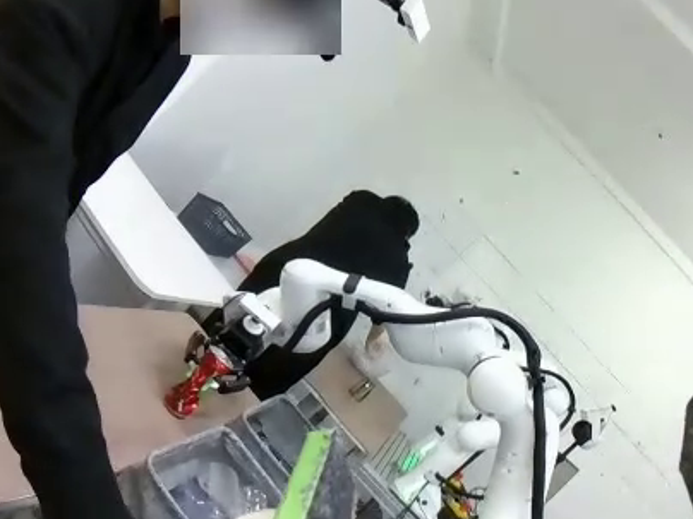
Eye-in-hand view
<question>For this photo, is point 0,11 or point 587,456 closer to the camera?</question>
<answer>Point 0,11 is the nearer one.</answer>
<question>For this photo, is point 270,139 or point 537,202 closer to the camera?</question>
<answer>Point 270,139 is the nearer one.</answer>
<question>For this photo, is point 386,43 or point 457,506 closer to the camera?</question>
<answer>Point 457,506 is the nearer one.</answer>
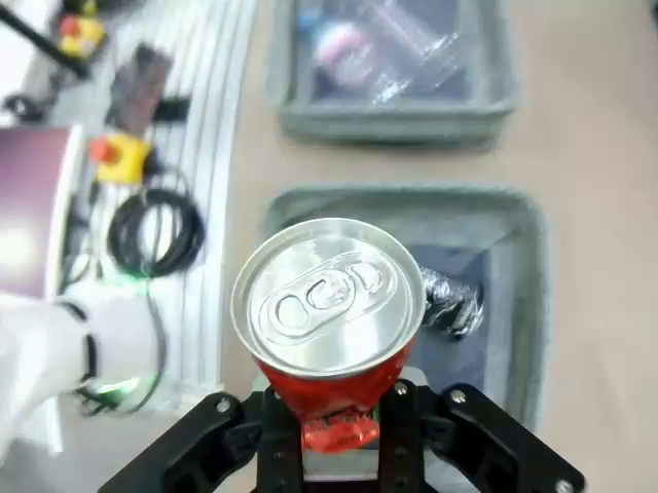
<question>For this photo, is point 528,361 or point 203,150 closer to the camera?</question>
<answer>Point 528,361 is the nearer one.</answer>
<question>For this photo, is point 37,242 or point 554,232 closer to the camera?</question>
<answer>Point 554,232 is the nearer one.</answer>
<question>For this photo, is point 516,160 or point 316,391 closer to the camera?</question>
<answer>Point 316,391 is the nearer one.</answer>
